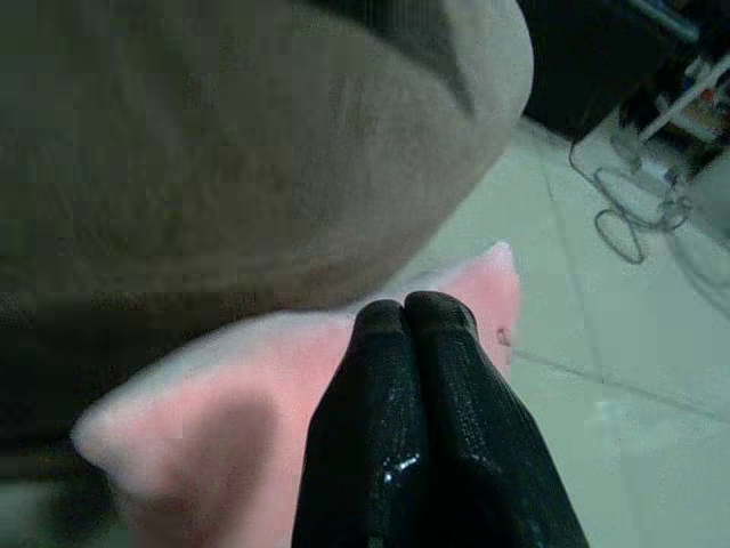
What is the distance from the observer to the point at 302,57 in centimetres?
19.1

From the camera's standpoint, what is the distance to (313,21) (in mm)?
199

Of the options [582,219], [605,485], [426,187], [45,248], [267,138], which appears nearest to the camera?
[45,248]

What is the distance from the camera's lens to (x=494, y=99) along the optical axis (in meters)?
0.289

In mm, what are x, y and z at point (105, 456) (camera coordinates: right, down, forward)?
(-82, 57, 145)

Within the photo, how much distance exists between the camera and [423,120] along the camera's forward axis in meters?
0.230

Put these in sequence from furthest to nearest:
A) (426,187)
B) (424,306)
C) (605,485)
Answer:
1. (605,485)
2. (426,187)
3. (424,306)

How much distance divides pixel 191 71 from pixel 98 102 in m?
0.034

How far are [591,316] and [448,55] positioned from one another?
738mm

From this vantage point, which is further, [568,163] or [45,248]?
[568,163]

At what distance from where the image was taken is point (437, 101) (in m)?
0.239

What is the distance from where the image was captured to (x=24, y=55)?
0.471 ft

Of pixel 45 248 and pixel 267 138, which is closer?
pixel 45 248

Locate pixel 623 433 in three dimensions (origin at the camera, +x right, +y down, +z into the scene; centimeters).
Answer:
(41.6, 25.9, 74.6)

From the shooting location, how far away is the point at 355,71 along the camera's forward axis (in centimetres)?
20.5

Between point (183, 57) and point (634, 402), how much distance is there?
2.880 ft

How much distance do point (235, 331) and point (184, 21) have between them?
0.117 m

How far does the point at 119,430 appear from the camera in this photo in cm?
14.6

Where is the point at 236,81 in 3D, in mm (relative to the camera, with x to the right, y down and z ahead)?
(-49, -72, 174)

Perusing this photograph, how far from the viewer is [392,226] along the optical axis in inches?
8.66

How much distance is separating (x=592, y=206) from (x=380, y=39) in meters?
1.020

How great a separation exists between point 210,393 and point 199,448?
0.018 m

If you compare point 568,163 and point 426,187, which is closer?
point 426,187
